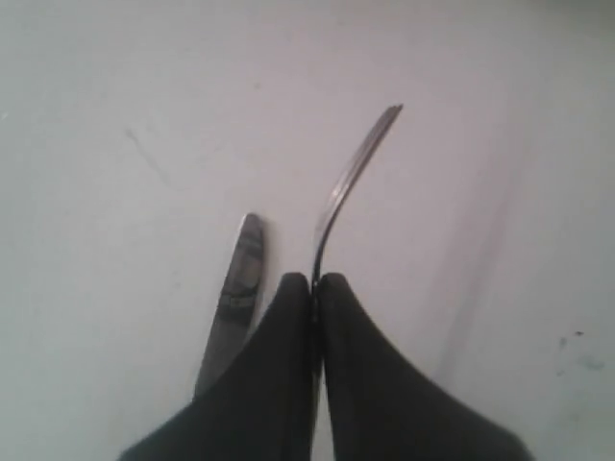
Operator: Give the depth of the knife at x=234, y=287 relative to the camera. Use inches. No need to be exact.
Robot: around 9 inches
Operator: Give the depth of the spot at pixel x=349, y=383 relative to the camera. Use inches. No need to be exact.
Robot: around 3 inches
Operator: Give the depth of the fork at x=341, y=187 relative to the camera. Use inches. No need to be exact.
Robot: around 9 inches
